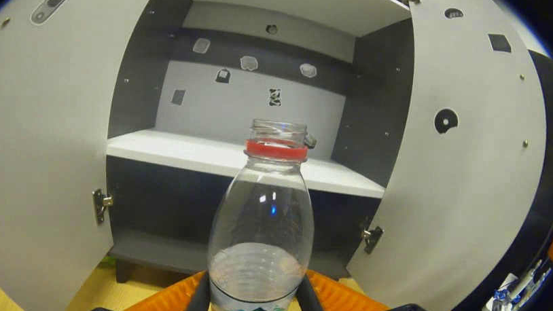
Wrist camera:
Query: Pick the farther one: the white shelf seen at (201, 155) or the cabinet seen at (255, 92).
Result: the cabinet
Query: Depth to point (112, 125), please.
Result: about 0.270 metres
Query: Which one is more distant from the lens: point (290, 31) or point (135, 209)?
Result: point (290, 31)
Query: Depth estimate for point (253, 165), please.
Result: about 0.103 metres
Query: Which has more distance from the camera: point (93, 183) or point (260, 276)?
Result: point (93, 183)
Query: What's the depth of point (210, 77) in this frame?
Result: about 0.507 metres
